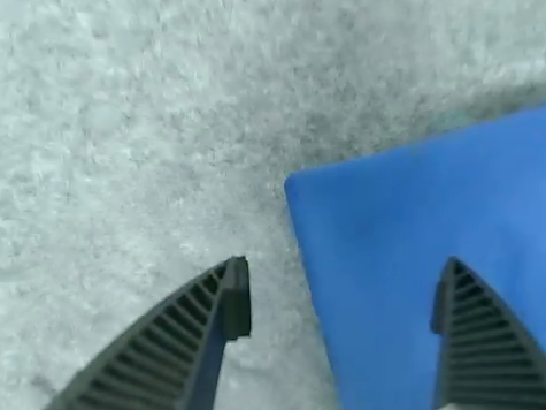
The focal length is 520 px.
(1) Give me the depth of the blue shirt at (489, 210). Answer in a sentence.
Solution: The picture puts the blue shirt at (489, 210) at a depth of 204mm.
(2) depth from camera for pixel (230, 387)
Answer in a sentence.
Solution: The z-distance from the camera to pixel (230, 387) is 209mm.
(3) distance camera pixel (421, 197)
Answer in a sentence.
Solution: The camera is separated from pixel (421, 197) by 204mm.
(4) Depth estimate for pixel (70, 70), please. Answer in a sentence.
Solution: As far as I can tell, pixel (70, 70) is 219mm from the camera.
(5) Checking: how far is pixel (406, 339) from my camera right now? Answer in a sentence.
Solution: Along the camera's viewing axis, pixel (406, 339) is 200mm out.
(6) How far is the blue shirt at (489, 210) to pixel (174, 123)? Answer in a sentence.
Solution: A string stretched from the blue shirt at (489, 210) to pixel (174, 123) would measure 132mm.
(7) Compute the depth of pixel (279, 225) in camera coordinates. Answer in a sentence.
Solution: In this image, the depth of pixel (279, 225) is roughly 214mm.
